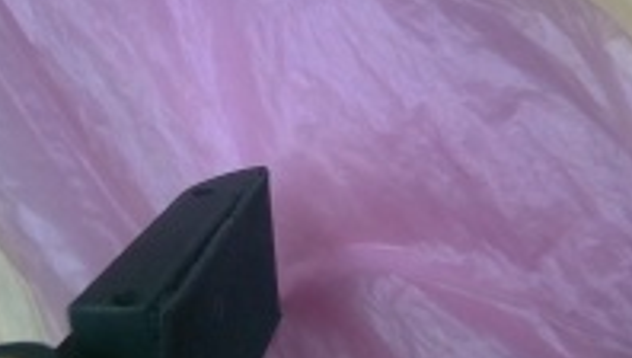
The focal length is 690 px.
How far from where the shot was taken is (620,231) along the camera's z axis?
104mm

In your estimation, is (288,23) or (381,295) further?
(288,23)

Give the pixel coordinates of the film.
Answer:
(464, 174)

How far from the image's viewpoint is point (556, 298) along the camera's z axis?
0.333 ft

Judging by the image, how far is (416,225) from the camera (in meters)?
0.111

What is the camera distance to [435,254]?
0.355 ft

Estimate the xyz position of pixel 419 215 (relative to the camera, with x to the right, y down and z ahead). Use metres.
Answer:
(0.017, 0.006, 0.112)

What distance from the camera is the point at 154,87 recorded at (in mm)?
132

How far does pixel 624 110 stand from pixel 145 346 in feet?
0.284

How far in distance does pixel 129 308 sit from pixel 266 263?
2.6 centimetres

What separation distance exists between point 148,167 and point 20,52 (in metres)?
0.038

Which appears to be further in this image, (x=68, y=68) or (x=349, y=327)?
(x=68, y=68)

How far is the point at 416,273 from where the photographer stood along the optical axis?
10.7cm

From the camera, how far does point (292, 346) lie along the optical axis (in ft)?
0.341

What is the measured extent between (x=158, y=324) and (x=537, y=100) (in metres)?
0.077

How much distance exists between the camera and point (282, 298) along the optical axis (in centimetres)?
10.2

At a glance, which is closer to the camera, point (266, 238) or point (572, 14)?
point (266, 238)

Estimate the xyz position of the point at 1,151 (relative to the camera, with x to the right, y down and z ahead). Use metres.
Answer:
(-0.053, -0.005, 0.131)
